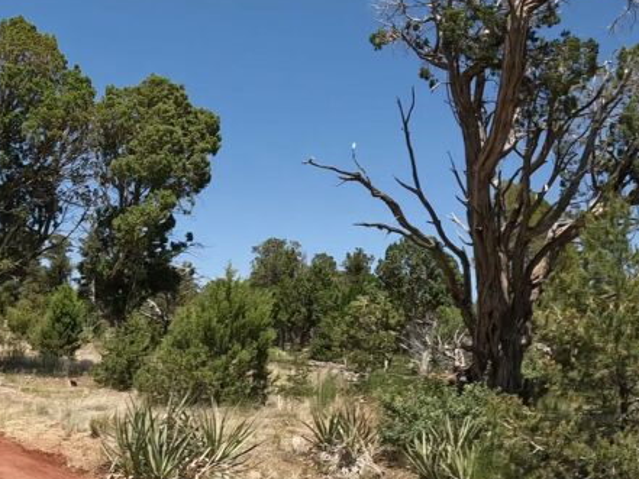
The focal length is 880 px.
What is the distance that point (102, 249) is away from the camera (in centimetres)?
2747

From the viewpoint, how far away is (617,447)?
349 inches

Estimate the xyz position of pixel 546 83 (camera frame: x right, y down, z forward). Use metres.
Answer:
(3.69, -2.55, 15.10)

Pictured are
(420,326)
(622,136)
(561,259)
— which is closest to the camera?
(561,259)

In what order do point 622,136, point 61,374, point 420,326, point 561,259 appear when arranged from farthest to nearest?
point 61,374
point 420,326
point 622,136
point 561,259

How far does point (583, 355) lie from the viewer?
9660 mm

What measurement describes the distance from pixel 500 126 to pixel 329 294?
2751cm

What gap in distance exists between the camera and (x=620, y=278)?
9.71 m

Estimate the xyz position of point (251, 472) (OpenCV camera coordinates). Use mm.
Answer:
(-821, 2806, 10483)

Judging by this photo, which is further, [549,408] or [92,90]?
[92,90]

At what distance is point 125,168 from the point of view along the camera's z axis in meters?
25.8

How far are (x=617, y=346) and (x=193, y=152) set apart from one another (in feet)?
66.0

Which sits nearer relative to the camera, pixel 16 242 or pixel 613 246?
pixel 613 246

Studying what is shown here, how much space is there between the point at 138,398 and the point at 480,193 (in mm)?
6954

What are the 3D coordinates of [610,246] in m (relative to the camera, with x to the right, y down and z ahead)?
(3.13, 0.09, 9.96)

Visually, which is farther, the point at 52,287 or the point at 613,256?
the point at 52,287

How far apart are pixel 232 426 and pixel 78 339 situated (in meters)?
16.0

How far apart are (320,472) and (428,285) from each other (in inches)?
597

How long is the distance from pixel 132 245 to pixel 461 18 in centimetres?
1436

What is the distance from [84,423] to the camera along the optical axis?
13599 millimetres

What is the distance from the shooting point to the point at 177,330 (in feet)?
55.9

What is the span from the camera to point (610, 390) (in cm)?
945

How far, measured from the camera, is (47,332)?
26214 millimetres
